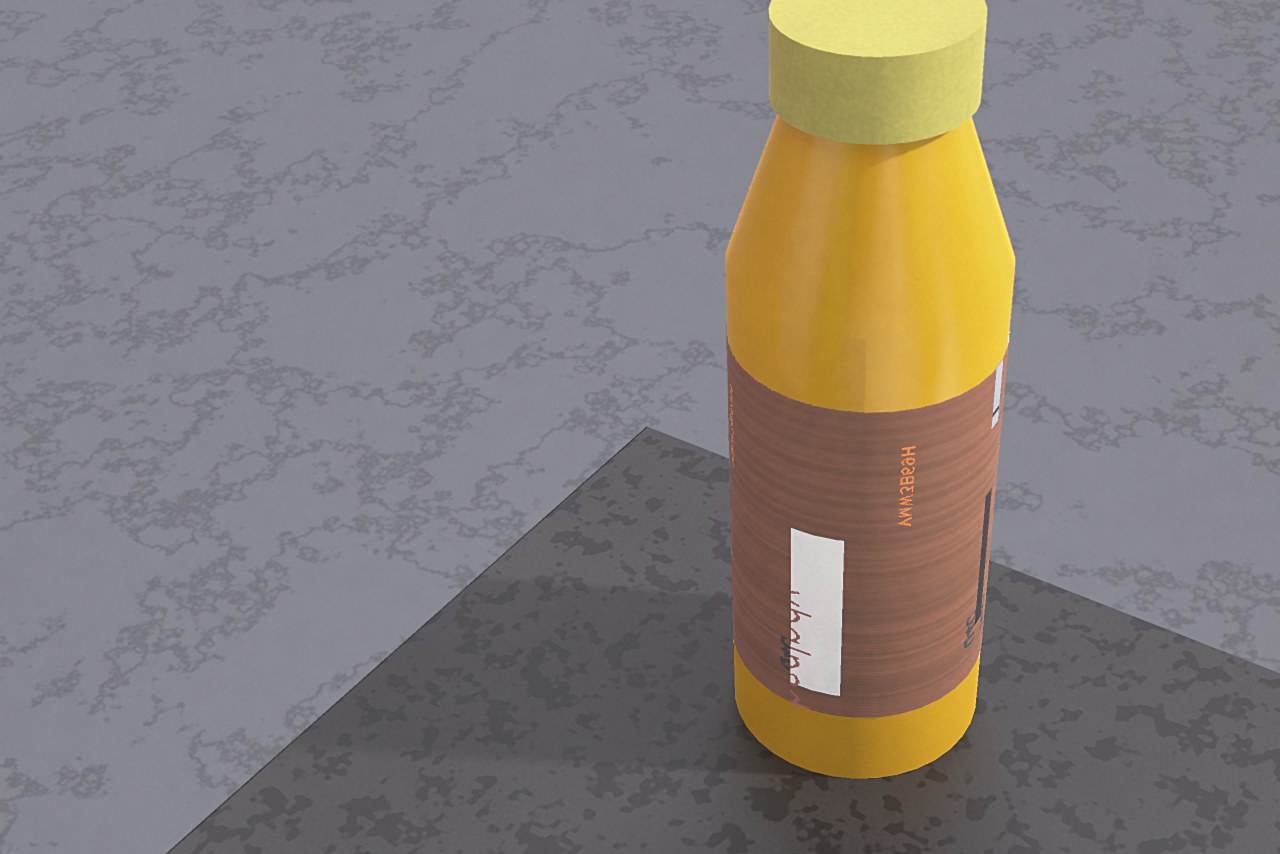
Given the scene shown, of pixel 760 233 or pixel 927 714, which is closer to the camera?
pixel 760 233

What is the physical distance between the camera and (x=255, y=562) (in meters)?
1.706

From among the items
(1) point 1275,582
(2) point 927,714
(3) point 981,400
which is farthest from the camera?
(1) point 1275,582

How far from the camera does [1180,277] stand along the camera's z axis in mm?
2018

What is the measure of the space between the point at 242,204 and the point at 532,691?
1990mm

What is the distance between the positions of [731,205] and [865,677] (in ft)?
6.273

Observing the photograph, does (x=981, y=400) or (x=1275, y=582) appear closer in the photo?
(x=981, y=400)

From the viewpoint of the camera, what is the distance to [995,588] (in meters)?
0.353

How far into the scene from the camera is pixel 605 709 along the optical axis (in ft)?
1.089

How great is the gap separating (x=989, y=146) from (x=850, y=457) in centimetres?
206.9

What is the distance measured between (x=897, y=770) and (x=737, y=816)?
1.14 inches

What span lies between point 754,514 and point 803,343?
0.039 m

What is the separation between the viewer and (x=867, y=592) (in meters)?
0.290

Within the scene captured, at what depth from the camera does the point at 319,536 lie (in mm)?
1732

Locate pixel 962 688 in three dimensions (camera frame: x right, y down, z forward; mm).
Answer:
(55, 45, 314)

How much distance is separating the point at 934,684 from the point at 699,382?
1.598 metres

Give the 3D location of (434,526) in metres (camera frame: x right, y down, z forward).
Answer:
(-0.194, 0.094, 1.736)

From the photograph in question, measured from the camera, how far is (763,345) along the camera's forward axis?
0.890 feet

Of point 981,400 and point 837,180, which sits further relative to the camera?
point 981,400

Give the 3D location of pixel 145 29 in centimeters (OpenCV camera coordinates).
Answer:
(-71.8, -57.7, 266.7)

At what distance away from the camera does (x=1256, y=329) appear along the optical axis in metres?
1.932

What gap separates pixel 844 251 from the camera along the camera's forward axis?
25.8cm

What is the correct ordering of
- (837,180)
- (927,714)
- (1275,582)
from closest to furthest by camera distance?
1. (837,180)
2. (927,714)
3. (1275,582)
